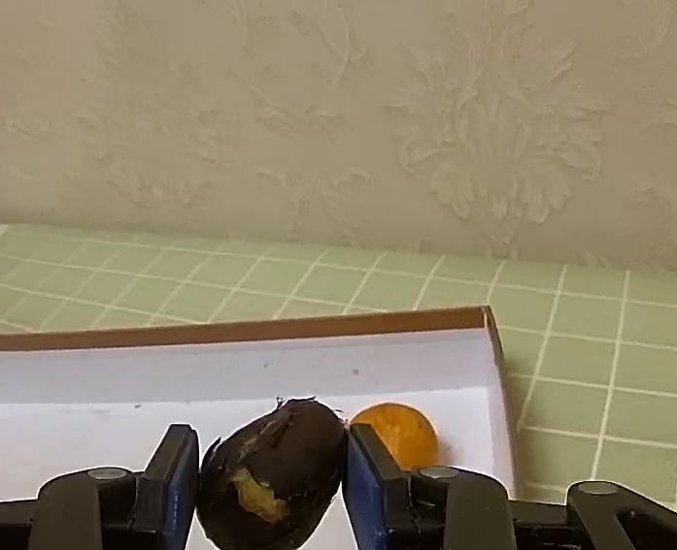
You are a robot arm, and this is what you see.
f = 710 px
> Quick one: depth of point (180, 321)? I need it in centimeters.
about 42.1 centimeters
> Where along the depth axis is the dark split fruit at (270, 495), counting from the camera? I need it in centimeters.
about 12.3 centimeters
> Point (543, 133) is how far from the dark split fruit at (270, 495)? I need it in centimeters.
about 34.2 centimeters
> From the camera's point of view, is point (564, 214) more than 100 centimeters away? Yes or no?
no
